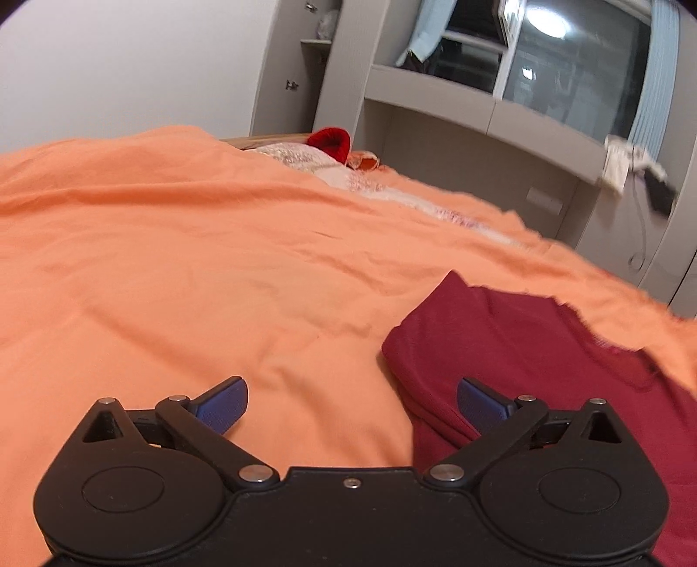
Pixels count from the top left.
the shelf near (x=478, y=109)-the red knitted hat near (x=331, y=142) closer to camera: the red knitted hat
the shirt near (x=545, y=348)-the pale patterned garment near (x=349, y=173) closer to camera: the shirt
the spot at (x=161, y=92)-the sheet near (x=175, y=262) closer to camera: the sheet near (x=175, y=262)
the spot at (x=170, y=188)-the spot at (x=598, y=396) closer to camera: the spot at (x=598, y=396)
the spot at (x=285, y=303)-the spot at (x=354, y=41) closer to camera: the spot at (x=285, y=303)
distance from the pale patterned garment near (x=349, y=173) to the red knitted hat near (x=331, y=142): 35.4 centimeters
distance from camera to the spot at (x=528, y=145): 131.9 centimeters
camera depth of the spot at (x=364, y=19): 130.8 centimeters
